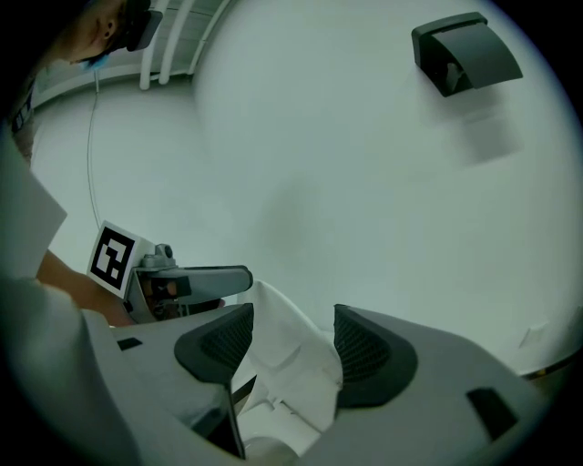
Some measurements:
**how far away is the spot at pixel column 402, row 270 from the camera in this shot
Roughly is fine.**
About 0.29 metres from the camera.

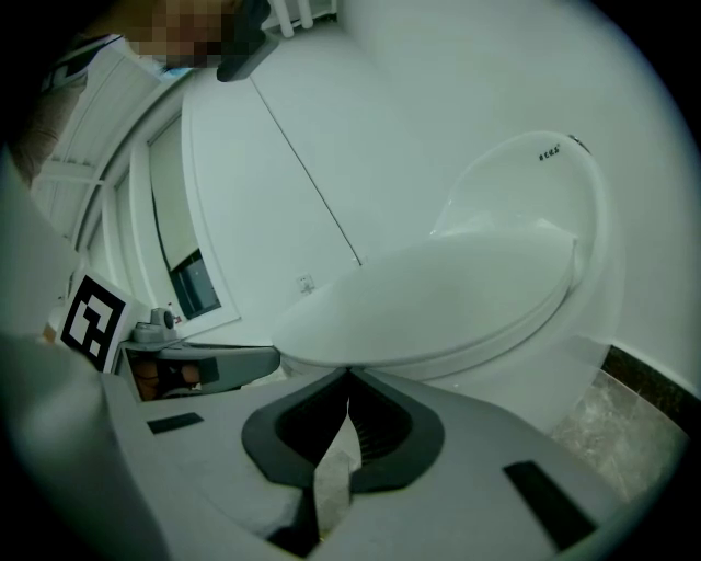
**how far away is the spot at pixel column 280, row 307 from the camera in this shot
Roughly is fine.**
About 0.98 metres from the camera.

